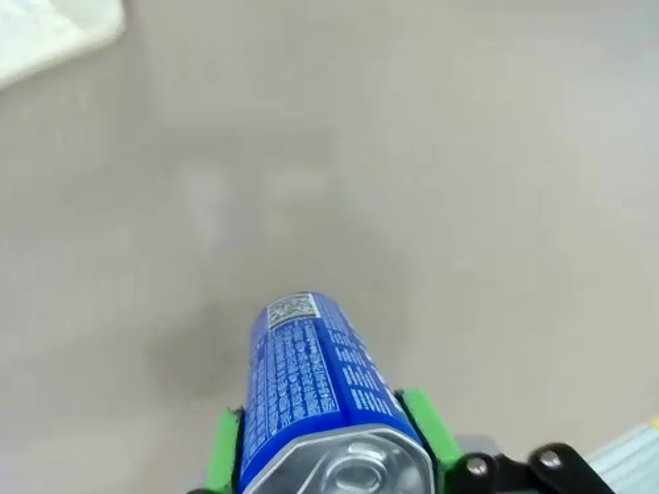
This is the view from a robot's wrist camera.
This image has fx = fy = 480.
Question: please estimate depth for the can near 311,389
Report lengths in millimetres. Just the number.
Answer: 120

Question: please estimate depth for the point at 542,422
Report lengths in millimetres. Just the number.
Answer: 308

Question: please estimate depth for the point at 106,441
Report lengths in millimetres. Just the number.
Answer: 256

